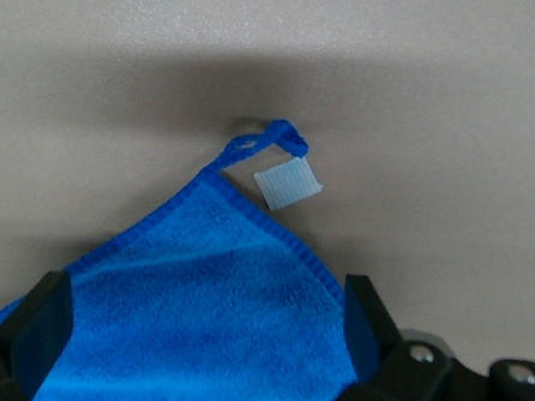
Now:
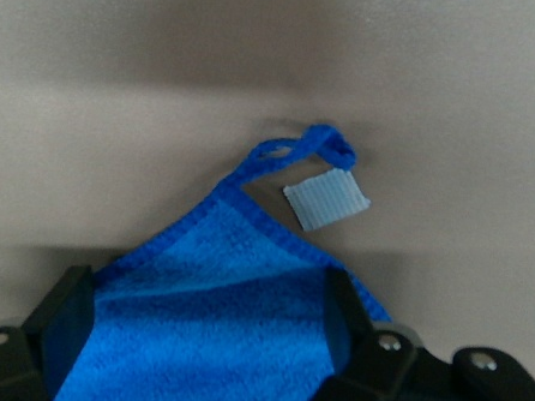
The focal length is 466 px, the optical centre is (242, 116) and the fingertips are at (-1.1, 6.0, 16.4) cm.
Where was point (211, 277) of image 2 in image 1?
[194, 246]
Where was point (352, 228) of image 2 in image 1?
[309, 209]
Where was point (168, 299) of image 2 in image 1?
[156, 269]
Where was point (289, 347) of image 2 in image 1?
[256, 312]
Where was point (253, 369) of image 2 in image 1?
[226, 332]
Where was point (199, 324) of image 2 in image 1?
[182, 291]
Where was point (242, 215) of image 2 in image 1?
[220, 193]
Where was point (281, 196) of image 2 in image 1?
[251, 179]
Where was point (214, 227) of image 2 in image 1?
[196, 204]
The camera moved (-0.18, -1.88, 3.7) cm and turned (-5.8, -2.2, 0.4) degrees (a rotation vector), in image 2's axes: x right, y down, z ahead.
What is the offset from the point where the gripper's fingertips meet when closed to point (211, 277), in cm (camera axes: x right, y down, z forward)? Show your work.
Same point in image 1: (194, 246)
Lens distortion: small
With the camera's turn undone = (194, 246) rotated by (5.8, 2.2, -0.4) degrees = (214, 196)
Parallax in y = 196 - 277 = -81 px
Pixels from centre = 196 - 116 = 80 px
Depth = (focal length * move down - pixels from centre * move ahead) / parallax = (466 * (-1.88) - 80 * 3.7) / (-81) = (-876.08 - 296) / (-81) = -1172.08 / (-81) = 14.5 cm
Right of the camera = (x - centre x) * depth / focal length = (211 - 242) * 14.5 / 466 = -1.0 cm
Down from the camera = (y - centre y) * depth / focal length = (277 - 116) * 14.5 / 466 = 5.0 cm
From the fingertips = (right, down, depth) - fingertips = (-1.0, 5.0, 14.5) - (-1.1, 6.0, 16.4) = (0.1, -1.0, -1.9) cm
Between the fingers? maybe
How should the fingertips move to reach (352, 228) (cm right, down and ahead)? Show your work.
Same point in image 1: (309, 209)
Lens distortion: small
With the camera's turn undone = (309, 209) rotated by (5.8, 2.2, -0.4) degrees = (327, 161)
Parallax in y = 161 - 228 = -67 px
Pixels from centre = 161 - 116 = 45 px
Depth = (focal length * move down - pixels from centre * move ahead) / parallax = (466 * (-1.88) - 45 * 3.7) / (-67) = (-876.08 - 166.5) / (-67) = -1042.58 / (-67) = 15.6 cm
Right of the camera = (x - centre x) * depth / focal length = (352 - 242) * 15.6 / 466 = 3.7 cm
Down from the camera = (y - centre y) * depth / focal length = (228 - 116) * 15.6 / 466 = 3.7 cm
From the fingertips = (right, down, depth) - fingertips = (3.7, 3.7, 15.6) - (-1.1, 6.0, 16.4) = (4.8, -2.3, -0.8) cm
Between the fingers? no
